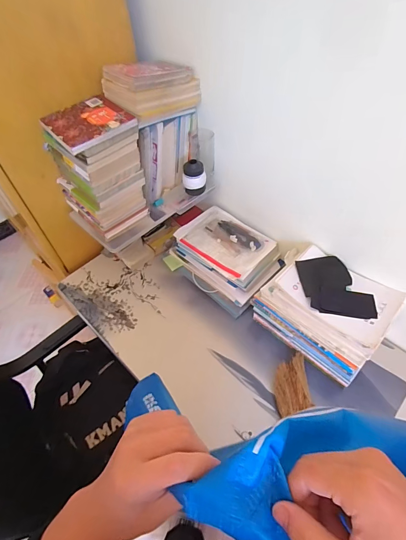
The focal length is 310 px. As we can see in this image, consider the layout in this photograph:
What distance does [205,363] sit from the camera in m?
0.869

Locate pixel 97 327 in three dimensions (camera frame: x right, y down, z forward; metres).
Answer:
(-0.314, 0.171, 0.923)

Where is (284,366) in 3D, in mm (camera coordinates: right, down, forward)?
(208, 247, 792)

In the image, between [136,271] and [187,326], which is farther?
[136,271]

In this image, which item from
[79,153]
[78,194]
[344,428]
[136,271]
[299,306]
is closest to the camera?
[344,428]

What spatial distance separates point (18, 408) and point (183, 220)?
0.784 metres

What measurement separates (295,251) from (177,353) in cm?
45.3

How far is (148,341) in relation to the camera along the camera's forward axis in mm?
902

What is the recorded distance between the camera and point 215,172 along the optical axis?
37.68 inches

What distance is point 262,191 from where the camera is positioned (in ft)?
3.138

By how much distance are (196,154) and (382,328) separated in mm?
688

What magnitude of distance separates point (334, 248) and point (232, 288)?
314 mm

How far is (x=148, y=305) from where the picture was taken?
37.88 inches

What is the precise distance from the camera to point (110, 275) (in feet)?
3.408

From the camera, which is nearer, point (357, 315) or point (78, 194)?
point (357, 315)

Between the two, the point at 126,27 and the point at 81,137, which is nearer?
the point at 81,137

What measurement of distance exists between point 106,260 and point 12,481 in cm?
64.4

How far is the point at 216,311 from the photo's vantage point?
0.939 m

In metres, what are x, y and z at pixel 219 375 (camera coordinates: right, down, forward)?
(0.044, 0.291, 0.848)

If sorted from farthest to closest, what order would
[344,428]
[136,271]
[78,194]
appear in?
1. [136,271]
2. [78,194]
3. [344,428]

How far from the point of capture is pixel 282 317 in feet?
2.627

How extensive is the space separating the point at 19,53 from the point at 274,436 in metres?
0.876

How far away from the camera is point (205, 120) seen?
89.8 cm
